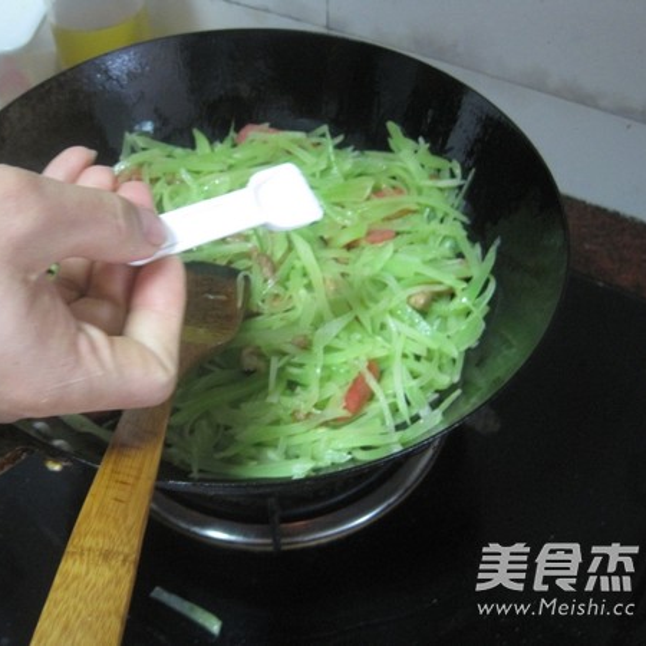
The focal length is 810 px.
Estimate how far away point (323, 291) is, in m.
0.36
